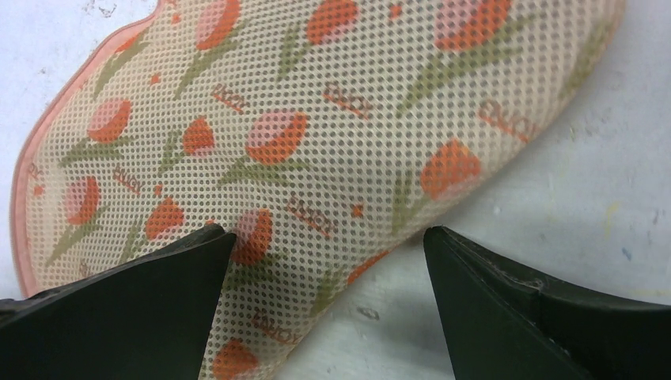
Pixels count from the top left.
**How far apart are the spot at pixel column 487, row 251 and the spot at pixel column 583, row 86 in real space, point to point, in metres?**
about 0.085 metres

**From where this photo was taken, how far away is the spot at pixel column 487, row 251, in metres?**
about 0.109 metres

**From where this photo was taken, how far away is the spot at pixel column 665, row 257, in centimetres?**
about 12.4 centimetres

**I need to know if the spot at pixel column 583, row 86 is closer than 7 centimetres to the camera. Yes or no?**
no

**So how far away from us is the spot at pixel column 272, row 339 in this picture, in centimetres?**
about 13.9 centimetres

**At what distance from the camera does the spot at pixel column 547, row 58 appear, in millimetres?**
about 112 millimetres

